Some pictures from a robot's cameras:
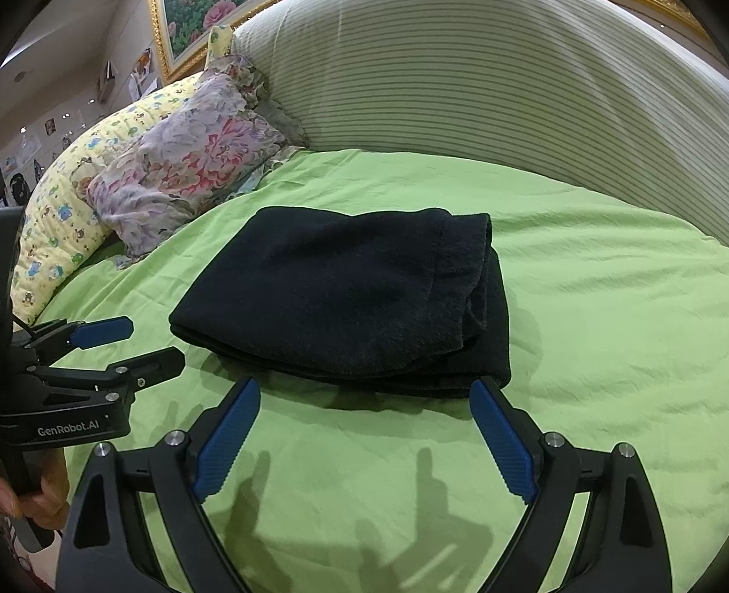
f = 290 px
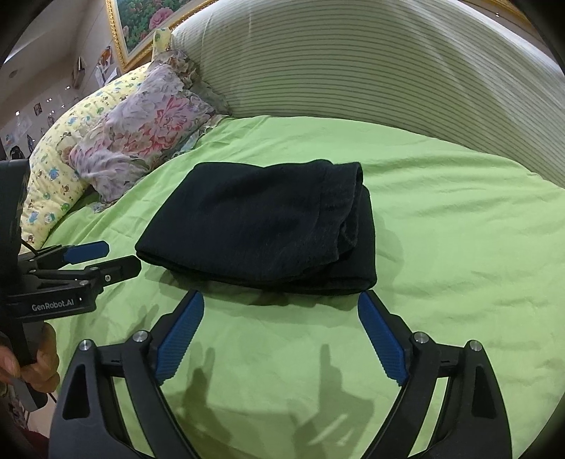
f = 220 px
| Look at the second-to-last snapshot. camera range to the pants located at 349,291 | 189 millimeters. |
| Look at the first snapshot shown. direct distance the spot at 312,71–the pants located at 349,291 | 444 millimeters. |
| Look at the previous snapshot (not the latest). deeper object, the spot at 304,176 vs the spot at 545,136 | The spot at 304,176. |
